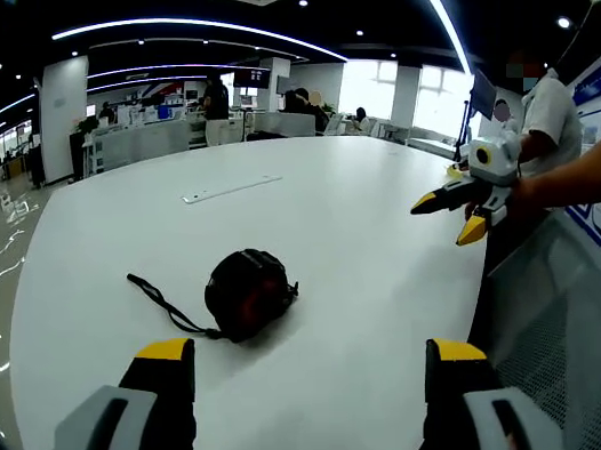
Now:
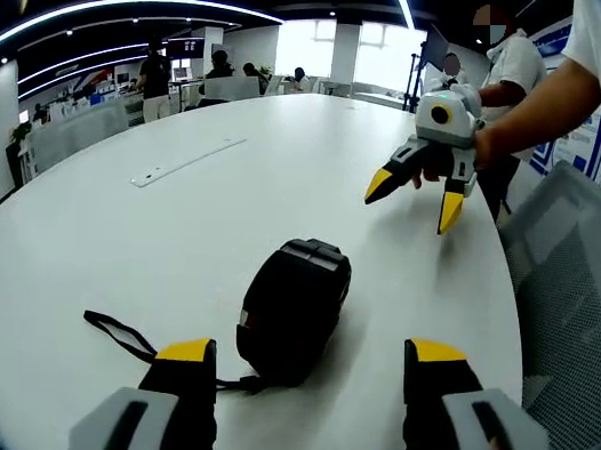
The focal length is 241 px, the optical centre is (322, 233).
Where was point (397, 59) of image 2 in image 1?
[453, 106]
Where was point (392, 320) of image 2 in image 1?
[328, 324]
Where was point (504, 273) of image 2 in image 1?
[467, 315]
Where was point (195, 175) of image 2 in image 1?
[233, 201]
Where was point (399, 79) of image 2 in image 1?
[454, 126]
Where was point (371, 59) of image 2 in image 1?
[430, 104]
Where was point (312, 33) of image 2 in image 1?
[374, 74]
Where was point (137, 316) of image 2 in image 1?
[164, 282]
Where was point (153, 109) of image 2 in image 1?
[215, 131]
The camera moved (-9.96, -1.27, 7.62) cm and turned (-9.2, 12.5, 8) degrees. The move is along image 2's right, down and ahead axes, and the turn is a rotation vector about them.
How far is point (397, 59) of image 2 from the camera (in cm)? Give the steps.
In image 1: (453, 106)
Lens distortion: too large to triangulate
Estimated depth ≈ 417.1 cm
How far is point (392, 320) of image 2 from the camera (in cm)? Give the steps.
In image 1: (328, 324)
Lens distortion: too large to triangulate
Estimated depth ≈ 19.1 cm
